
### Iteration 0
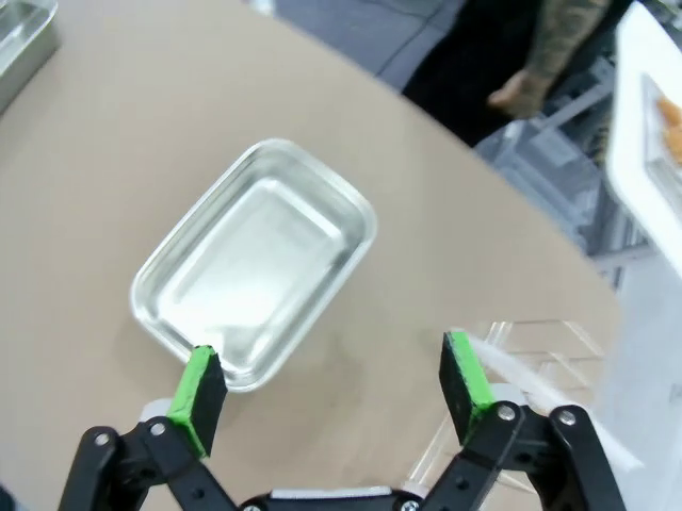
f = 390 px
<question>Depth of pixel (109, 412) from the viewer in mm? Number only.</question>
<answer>283</answer>

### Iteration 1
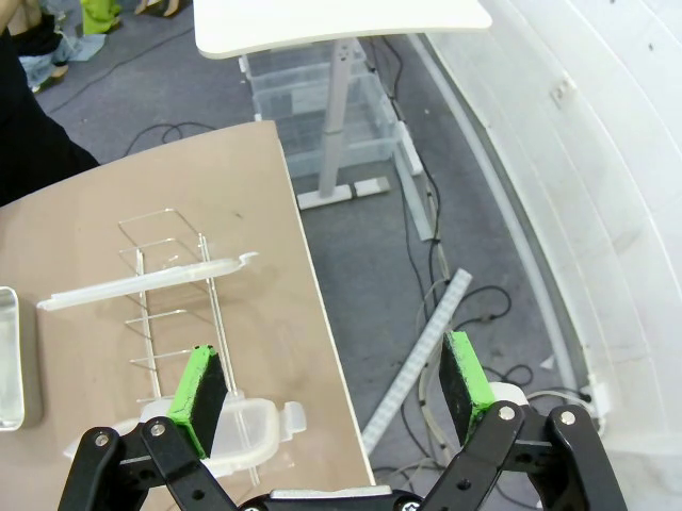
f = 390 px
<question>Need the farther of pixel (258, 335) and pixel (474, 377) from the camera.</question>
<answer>pixel (258, 335)</answer>
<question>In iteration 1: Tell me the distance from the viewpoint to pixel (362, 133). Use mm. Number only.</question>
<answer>1581</answer>
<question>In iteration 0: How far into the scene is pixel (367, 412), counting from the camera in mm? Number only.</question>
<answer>342</answer>

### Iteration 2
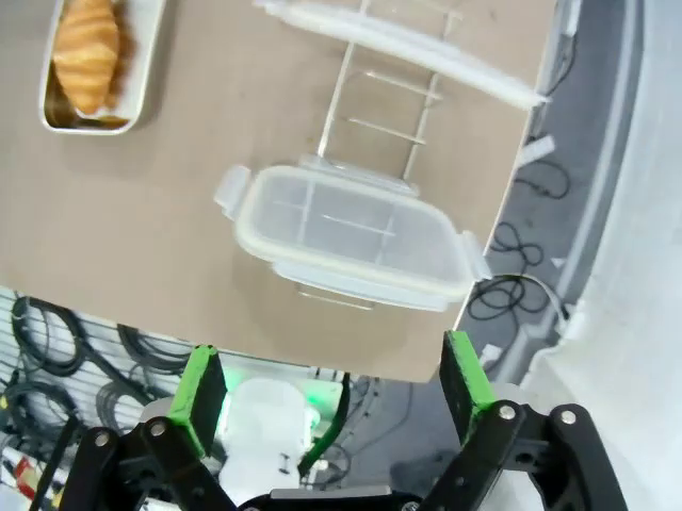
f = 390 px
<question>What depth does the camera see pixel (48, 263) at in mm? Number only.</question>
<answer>403</answer>
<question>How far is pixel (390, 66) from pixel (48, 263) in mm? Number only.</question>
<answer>474</answer>

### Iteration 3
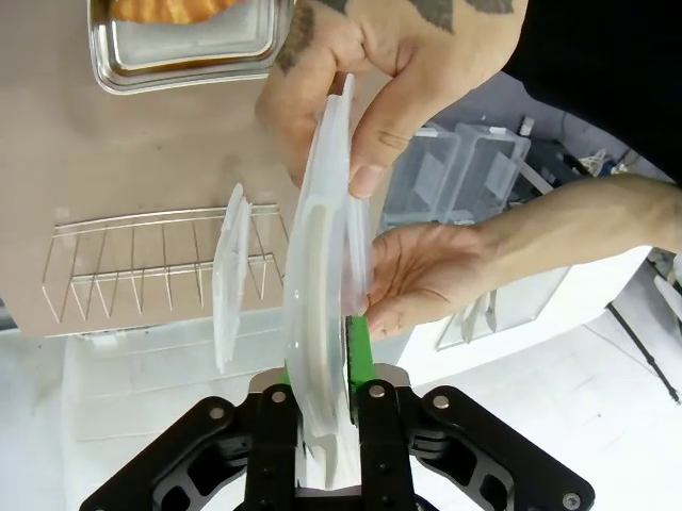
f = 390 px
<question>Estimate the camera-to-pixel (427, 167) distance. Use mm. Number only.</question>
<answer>1630</answer>
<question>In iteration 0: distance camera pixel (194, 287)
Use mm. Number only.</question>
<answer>326</answer>

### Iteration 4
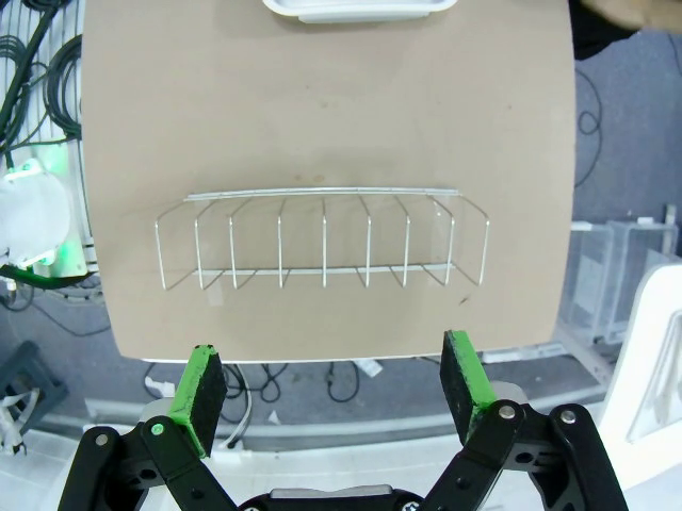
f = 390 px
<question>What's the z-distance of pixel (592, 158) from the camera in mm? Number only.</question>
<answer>1237</answer>
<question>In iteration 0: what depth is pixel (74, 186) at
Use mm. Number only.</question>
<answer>313</answer>
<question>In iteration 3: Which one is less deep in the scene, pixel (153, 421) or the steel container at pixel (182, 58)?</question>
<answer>steel container at pixel (182, 58)</answer>
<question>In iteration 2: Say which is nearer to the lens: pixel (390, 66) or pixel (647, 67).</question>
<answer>pixel (390, 66)</answer>
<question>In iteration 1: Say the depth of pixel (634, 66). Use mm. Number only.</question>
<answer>735</answer>
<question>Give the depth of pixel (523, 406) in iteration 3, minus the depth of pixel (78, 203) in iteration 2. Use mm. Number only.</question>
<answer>1195</answer>
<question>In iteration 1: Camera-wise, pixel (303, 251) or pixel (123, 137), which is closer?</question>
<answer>pixel (303, 251)</answer>
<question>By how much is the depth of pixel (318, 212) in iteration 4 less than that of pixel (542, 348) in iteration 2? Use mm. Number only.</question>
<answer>1089</answer>
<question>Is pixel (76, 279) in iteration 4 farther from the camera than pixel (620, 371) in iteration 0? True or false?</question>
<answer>false</answer>
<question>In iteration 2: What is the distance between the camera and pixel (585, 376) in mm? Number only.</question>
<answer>1277</answer>
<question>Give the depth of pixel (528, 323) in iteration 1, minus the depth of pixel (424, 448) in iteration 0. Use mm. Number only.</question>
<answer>1040</answer>
